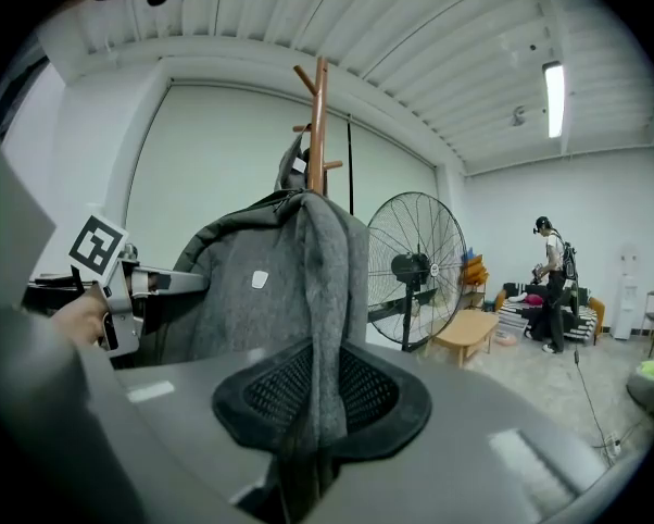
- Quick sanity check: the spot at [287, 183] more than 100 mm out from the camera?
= yes
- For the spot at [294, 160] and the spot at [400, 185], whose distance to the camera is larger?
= spot at [400, 185]
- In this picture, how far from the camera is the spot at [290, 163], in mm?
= 300
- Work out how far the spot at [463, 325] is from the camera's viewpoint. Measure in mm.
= 1299
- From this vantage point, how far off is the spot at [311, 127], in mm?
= 317
